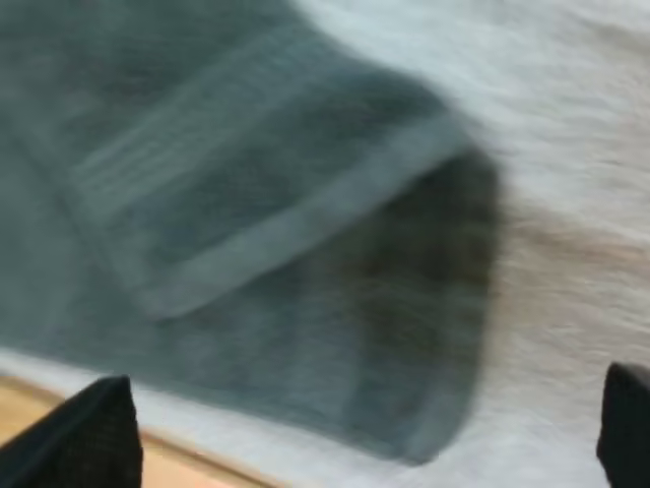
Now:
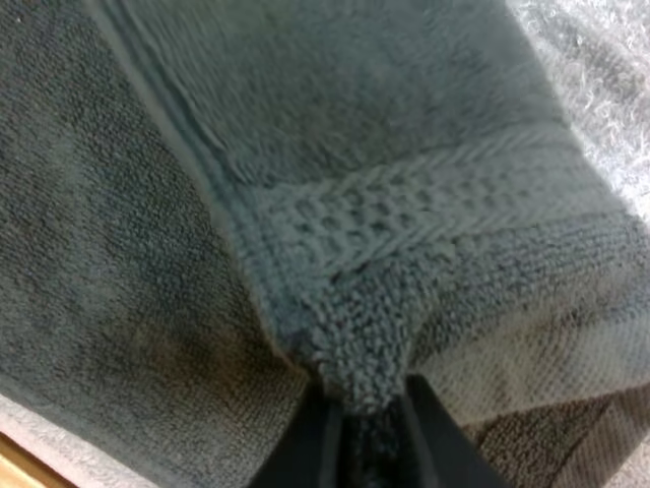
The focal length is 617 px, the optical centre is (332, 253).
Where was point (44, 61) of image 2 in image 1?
out of view
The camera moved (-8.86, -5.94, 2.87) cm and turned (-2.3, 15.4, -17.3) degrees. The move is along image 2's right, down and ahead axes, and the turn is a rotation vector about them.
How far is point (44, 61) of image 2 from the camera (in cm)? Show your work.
Same point in image 1: out of view, so can't triangulate
Depth by eye ~ 17.1 cm
